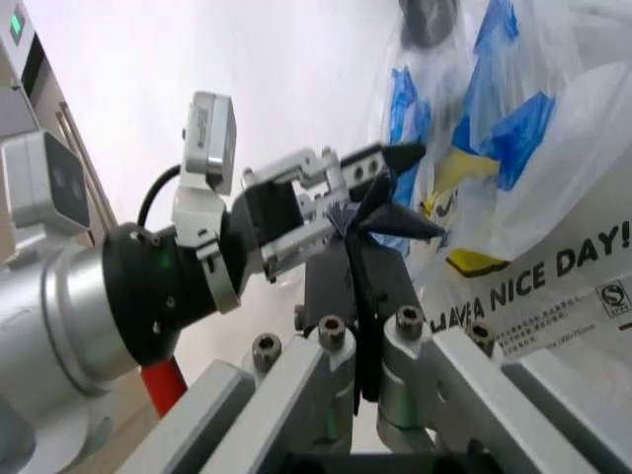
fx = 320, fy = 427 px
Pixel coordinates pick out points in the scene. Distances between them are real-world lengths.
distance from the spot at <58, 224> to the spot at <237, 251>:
11.0 cm
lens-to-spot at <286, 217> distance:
17.8 cm
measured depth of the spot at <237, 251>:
18.5 cm
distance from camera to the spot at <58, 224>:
19.1 cm
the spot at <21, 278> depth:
16.6 cm
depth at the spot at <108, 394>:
19.4 cm
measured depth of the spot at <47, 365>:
16.4 cm
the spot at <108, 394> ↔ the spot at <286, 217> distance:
13.7 cm
